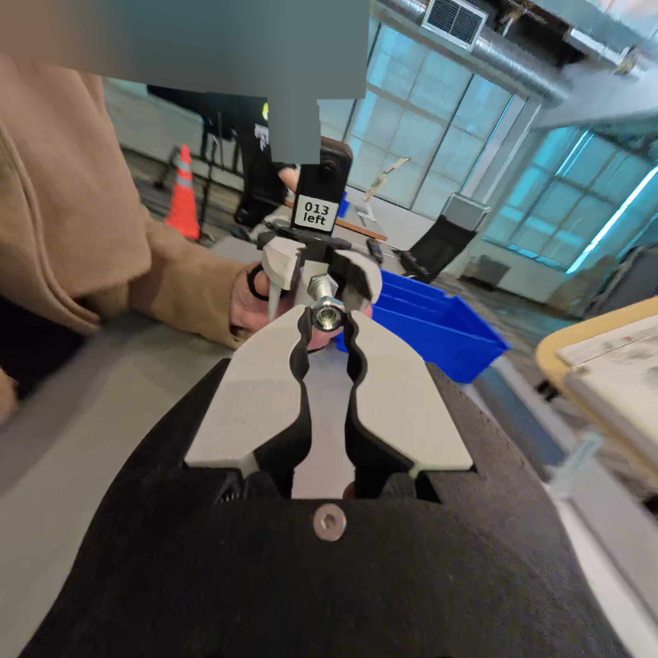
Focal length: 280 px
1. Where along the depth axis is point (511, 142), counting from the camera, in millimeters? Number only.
4264
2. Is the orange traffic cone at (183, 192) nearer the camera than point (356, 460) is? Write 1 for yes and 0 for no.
0
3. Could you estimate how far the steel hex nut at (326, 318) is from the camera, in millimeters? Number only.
140
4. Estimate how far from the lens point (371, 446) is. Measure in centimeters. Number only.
6.9
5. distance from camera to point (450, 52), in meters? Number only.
3.867
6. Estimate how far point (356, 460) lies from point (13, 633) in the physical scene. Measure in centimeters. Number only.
22.1
